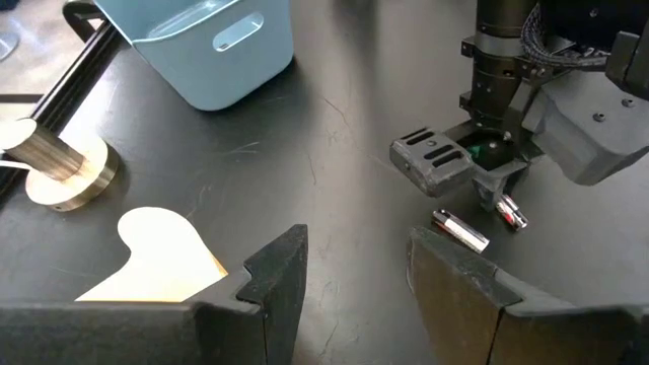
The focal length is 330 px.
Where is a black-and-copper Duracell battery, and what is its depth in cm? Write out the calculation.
Location: (444, 219)
Endpoints: (433, 212), (485, 247)
Size in the image = sqrt((485 - 433)^2 + (247 - 212)^2) = 63 px
Real size: about 5.4 cm
Distance from the camera = focal length * real size / size in the image = 330 * 5.4 / 63 = 28.3 cm
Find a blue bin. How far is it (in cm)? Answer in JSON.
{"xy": [215, 44], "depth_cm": 37.2}
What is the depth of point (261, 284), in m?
0.066
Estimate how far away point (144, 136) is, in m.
0.431
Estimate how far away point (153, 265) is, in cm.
20.8
